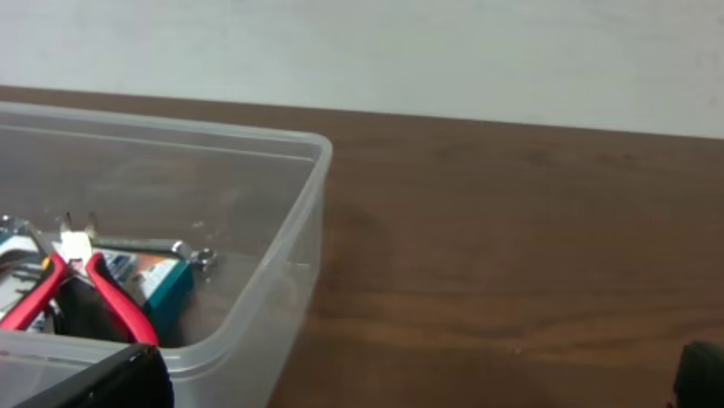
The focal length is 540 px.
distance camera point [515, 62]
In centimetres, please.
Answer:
56.2 centimetres
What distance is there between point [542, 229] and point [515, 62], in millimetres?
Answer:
224 millimetres
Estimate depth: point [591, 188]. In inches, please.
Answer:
18.7 inches
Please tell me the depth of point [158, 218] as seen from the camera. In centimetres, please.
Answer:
39.0 centimetres
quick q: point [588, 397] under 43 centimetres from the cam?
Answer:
yes
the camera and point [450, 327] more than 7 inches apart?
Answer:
yes
